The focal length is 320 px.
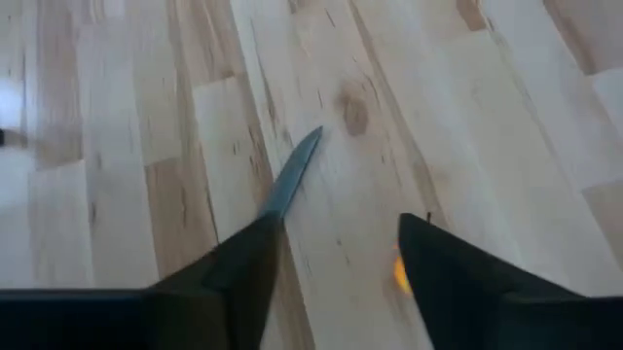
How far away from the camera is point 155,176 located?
0.22m

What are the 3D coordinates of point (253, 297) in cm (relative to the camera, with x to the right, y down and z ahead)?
(-1.4, 2.7, 7.2)

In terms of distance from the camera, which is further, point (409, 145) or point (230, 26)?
point (230, 26)

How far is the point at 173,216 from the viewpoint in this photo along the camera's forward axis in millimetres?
214

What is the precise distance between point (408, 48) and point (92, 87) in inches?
9.60

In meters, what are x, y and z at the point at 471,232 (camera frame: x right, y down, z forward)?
(0.099, 0.034, 0.196)

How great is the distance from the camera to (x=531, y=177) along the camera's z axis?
201 millimetres

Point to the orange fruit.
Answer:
[399,272]

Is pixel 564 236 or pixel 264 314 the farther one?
pixel 564 236

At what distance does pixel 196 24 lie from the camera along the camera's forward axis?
9.86 inches

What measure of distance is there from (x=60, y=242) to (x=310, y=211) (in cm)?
17.4

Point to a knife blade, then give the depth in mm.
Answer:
[291,175], 211 mm

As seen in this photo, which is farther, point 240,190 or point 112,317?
point 240,190

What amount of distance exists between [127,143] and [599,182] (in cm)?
32.0

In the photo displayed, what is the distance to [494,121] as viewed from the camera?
212 mm

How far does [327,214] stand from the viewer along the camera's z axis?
206mm

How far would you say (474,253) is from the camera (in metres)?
0.07

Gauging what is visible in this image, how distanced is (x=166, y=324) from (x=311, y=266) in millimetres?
167

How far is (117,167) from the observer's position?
0.742ft
